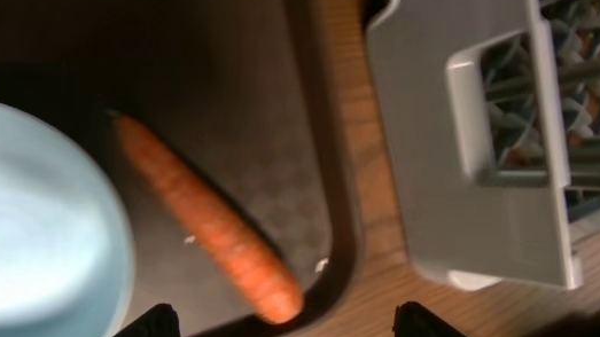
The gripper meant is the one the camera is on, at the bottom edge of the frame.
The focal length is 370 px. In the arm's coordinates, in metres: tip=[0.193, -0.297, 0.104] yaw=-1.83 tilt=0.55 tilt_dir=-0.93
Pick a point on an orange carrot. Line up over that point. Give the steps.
Orange carrot: pixel (205, 232)
Going straight down, the gripper lands at: (215, 255)
Offset right in the picture ≈ -0.005 m
Offset up in the picture ≈ 0.011 m
Picture right, in the arm's axes = (cos(yaw), sin(yaw)) = (cos(-1.83), sin(-1.83)) = (-0.256, -0.967)
Picture up, in the arm's axes = (-sin(yaw), cos(yaw)) = (0.967, -0.256)
Move = offset right * picture right + offset up * picture up = -0.005 * (-0.256, -0.967) + 0.011 * (0.967, -0.256) = (0.012, 0.002) m
New position = tip + move = (0.193, -0.297) + (0.012, 0.002) = (0.205, -0.295) m
Distance to move = sqrt(0.012^2 + 0.002^2) = 0.012 m
Lined up before the move (within 0.02 m)? 0.012 < 0.02, so yes
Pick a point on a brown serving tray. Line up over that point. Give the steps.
Brown serving tray: pixel (314, 156)
Going straight down, the gripper lands at: (215, 255)
Offset right in the picture ≈ 0.061 m
Offset up in the picture ≈ 0.050 m
Picture right, in the arm's axes = (cos(yaw), sin(yaw)) = (cos(-1.83), sin(-1.83)) = (-0.256, -0.967)
Picture up, in the arm's axes = (-sin(yaw), cos(yaw)) = (0.967, -0.256)
Move = offset right * picture right + offset up * picture up = 0.061 * (-0.256, -0.967) + 0.050 * (0.967, -0.256) = (0.033, -0.072) m
New position = tip + move = (0.193, -0.297) + (0.033, -0.072) = (0.226, -0.369) m
Distance to move = sqrt(0.033^2 + (-0.072)^2) = 0.079 m
Lined up before the move (within 0.02 m)? 0.079 >= 0.02, so no
